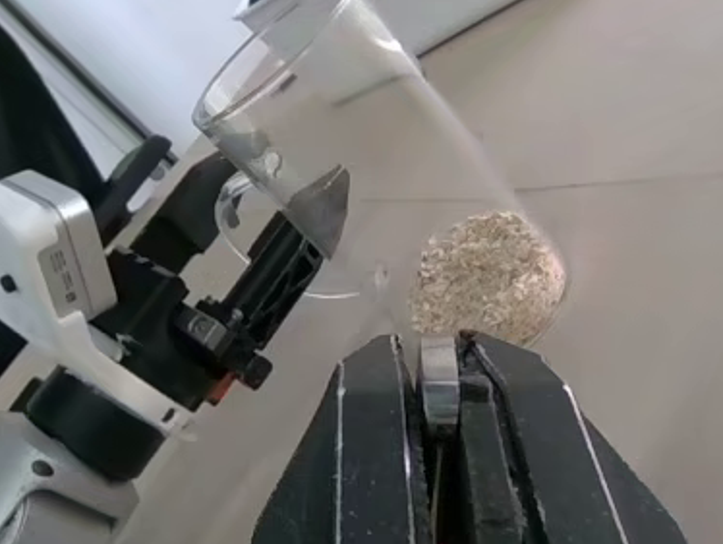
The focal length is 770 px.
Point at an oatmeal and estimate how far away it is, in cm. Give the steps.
Position in the image: (488, 275)
Endpoints: (419, 266), (561, 284)
Apparent size = √((561 − 419)² + (284 − 266)²) = 143 px
True size ≈ 4.6 cm
Distance from the camera = focal length × true size ÷ apparent size = 770 × 4.6 ÷ 143 = 24.8 cm
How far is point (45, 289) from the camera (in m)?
0.215
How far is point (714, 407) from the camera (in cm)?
17.0
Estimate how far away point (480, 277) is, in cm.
23.3
